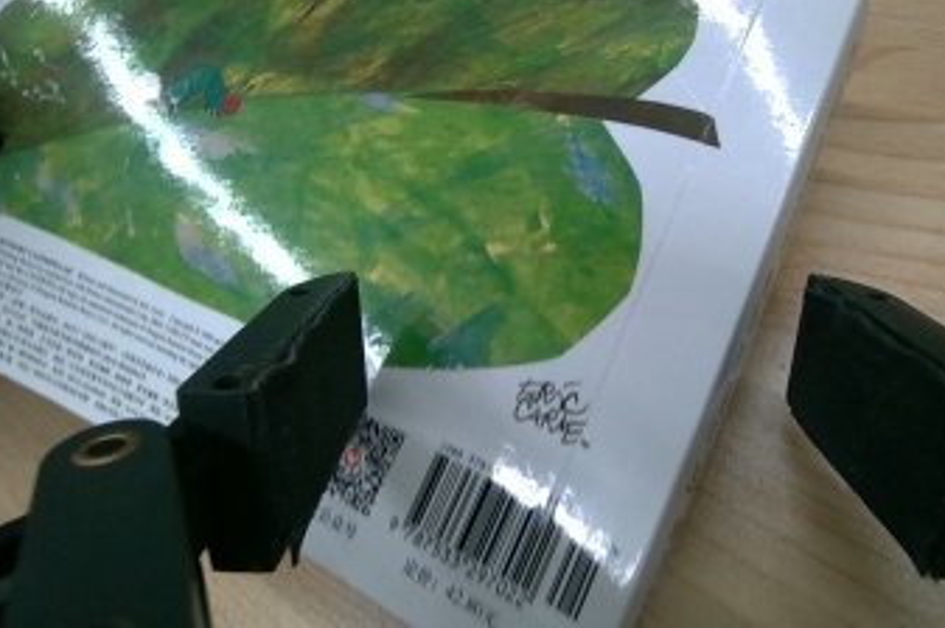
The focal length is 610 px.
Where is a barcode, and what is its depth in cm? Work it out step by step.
Position in the image: (466, 520)
Opposite edges: (418, 490), (587, 589)
Size in the image = sqrt((587 - 418)**2 + (589 - 490)**2) = 196 px
True size ~ 2.7 cm
Depth = focal length * true size / size in the image = 610 * 2.7 / 196 = 8.4 cm
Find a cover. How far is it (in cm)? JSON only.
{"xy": [511, 133], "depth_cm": 10.4}
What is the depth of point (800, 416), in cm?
9.2
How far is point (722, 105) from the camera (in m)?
0.10
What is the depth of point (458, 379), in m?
0.09
